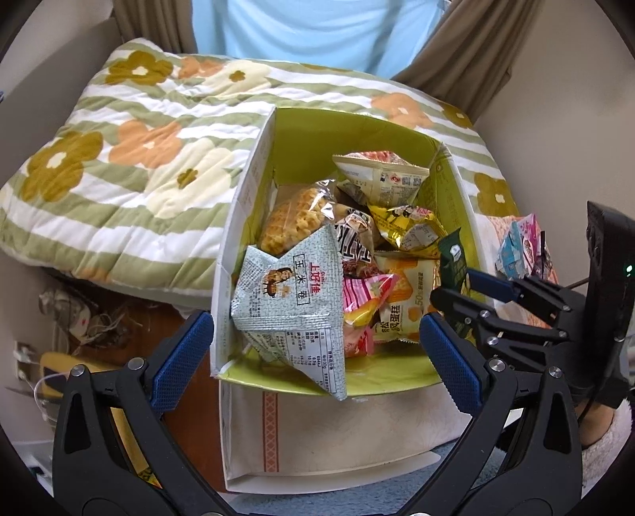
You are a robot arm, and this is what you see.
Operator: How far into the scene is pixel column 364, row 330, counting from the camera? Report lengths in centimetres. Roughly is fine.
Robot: 23 centimetres.
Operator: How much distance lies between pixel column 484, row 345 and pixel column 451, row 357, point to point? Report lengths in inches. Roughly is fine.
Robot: 3 inches.
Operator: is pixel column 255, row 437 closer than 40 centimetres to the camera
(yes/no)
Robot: Yes.
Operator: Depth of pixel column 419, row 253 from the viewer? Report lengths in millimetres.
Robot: 246 millimetres.
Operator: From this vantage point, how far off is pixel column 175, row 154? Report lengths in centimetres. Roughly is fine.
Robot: 56 centimetres.
